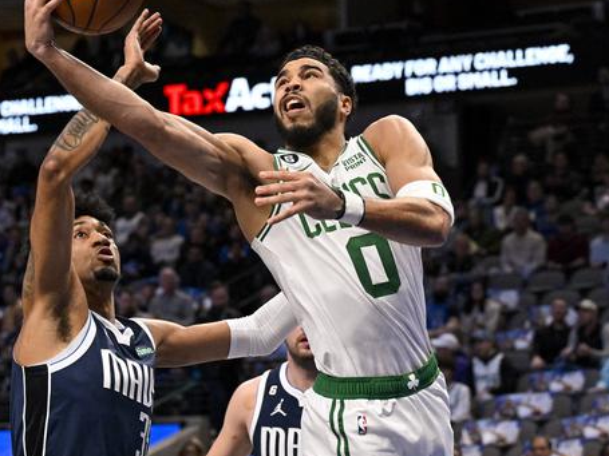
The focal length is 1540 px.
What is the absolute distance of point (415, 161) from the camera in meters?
4.87

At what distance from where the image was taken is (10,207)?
70.4ft

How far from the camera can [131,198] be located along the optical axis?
19.7 m

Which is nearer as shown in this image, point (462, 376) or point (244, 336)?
point (244, 336)

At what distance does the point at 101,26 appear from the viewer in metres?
5.27

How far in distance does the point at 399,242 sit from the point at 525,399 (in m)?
9.08

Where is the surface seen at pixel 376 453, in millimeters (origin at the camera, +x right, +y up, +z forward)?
(220, -690, 4729)

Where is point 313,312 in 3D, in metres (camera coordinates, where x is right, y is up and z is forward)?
(0.03, -0.27, 4.89)

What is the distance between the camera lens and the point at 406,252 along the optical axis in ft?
16.1

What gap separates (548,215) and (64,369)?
12.0 metres

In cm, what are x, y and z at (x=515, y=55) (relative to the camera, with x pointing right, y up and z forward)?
(251, 205, 1836)

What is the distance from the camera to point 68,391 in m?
5.43

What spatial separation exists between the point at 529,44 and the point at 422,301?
13.8 meters

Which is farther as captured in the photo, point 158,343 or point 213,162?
point 158,343

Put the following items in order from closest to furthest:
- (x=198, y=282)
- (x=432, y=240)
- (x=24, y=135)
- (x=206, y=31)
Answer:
1. (x=432, y=240)
2. (x=198, y=282)
3. (x=24, y=135)
4. (x=206, y=31)

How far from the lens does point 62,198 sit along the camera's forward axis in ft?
17.9

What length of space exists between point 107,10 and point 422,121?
53.6ft

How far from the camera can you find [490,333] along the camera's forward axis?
14647 millimetres

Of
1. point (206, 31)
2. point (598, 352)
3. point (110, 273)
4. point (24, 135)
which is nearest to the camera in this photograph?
point (110, 273)

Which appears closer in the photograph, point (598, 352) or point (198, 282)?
point (598, 352)

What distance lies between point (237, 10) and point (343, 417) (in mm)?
22139

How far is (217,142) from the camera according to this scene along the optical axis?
16.5 feet

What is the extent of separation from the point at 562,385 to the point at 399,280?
350 inches
